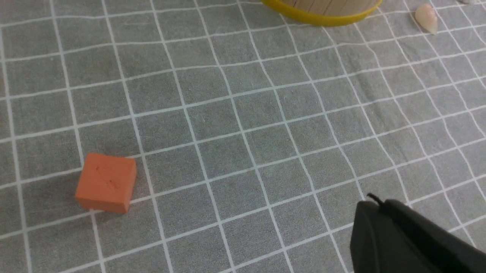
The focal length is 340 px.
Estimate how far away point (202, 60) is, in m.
0.367
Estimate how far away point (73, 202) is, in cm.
27.9
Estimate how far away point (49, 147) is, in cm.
29.2
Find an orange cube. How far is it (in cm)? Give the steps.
Position in the image: (106, 182)
Opposite edges: (101, 210), (110, 156)
Size in pixels = √((110 − 101)² + (210 − 156)²) = 55 px
True size ≈ 4.5 cm
Distance = focal length × true size / size in pixels = 340 × 4.5 / 55 = 27.8 cm
